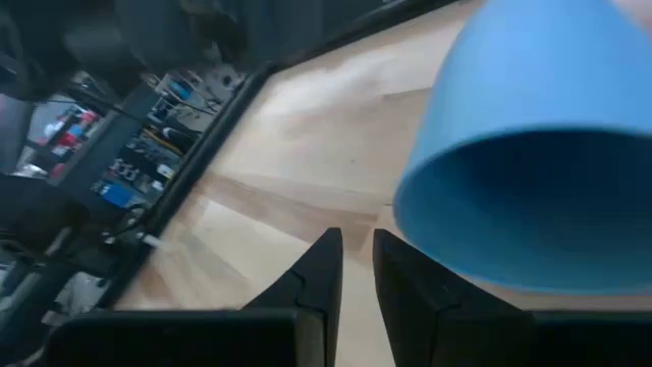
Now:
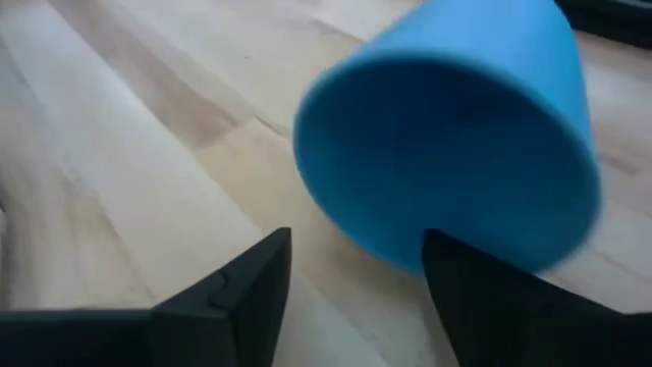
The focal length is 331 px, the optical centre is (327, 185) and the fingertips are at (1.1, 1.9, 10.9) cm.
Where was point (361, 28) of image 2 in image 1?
[424, 77]
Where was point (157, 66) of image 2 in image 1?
[294, 205]
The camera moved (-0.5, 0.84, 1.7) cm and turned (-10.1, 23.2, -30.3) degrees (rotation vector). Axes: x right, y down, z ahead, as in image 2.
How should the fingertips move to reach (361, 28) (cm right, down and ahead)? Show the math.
Same point in image 1: (424, 77)
Lens distortion: small, but the shift is too small to rely on once the turn is undone
Depth ≈ 21.2 cm
Right of the camera = (x − centre x) × depth / focal length = (361 − 327) × 21.2 / 331 = 2.2 cm
Down from the camera = (y − centre y) × depth / focal length = (28 − 185) × 21.2 / 331 = -10.1 cm
From the fingertips = (right, down, depth) − fingertips = (2.2, -10.1, 21.2) − (1.1, 1.9, 10.9) = (1.1, -12.0, 10.3) cm
If I closed now, would that point be between the fingertips? no
